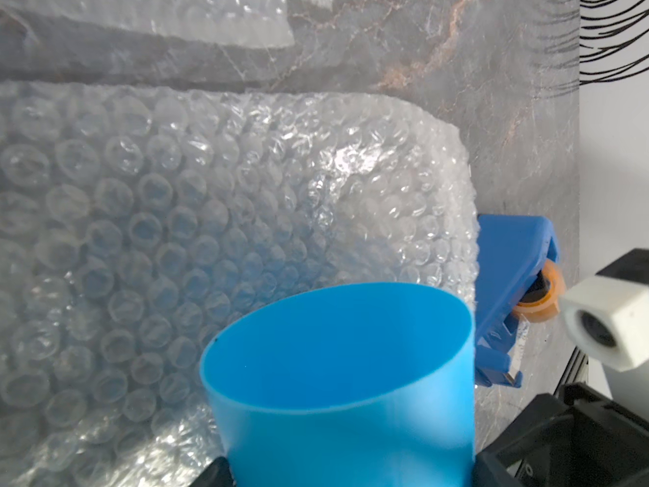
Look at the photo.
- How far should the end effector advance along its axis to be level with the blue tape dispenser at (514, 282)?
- 130 mm.
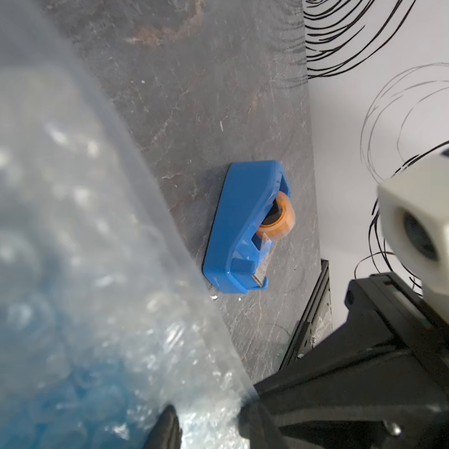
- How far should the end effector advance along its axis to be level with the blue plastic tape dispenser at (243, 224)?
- 166 mm.
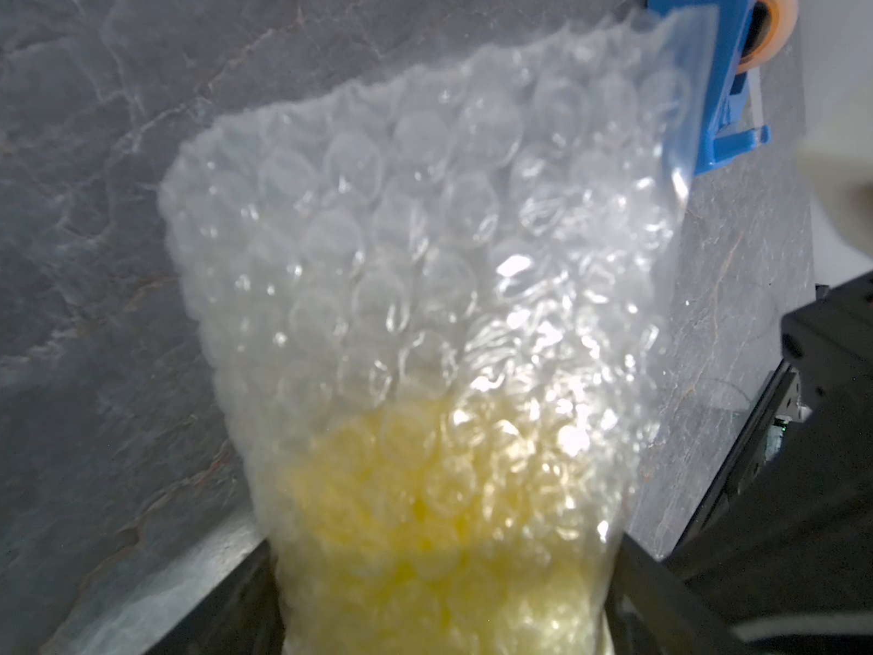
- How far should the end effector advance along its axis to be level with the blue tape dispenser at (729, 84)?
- 190 mm.
